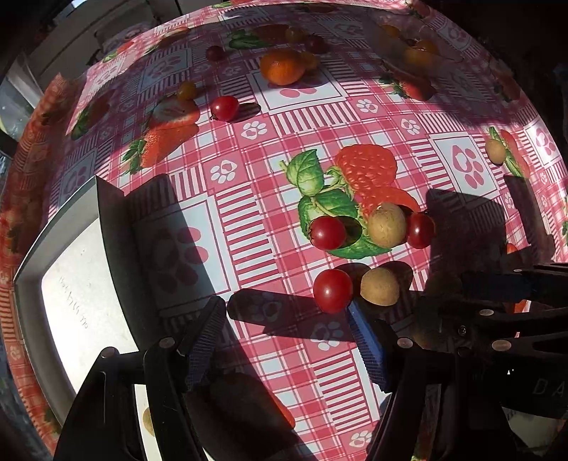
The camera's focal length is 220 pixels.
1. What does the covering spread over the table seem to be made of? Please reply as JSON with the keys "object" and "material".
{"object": "table covering", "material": "fabric or plastic-coated cloth"}
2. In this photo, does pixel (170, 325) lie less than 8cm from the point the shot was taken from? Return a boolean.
False
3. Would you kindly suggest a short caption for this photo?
Robot gripper above a sunlit, patterned tablecloth
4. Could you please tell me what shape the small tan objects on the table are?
Round, roughly ball-shaped
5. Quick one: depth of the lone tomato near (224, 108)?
About 13.5cm.
